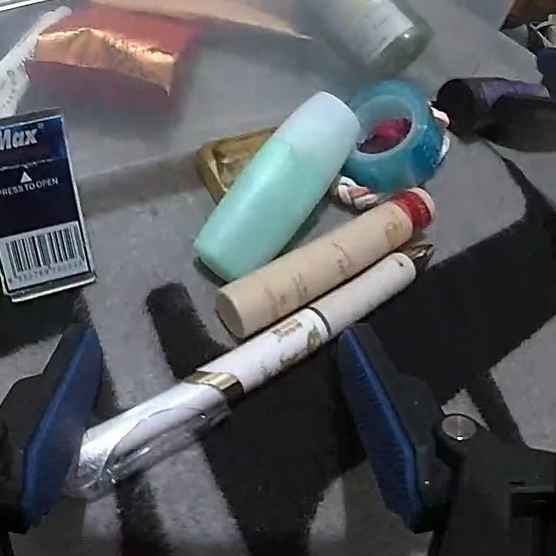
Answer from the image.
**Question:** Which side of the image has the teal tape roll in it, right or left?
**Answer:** Right.

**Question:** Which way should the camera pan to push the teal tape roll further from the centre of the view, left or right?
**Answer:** Left.

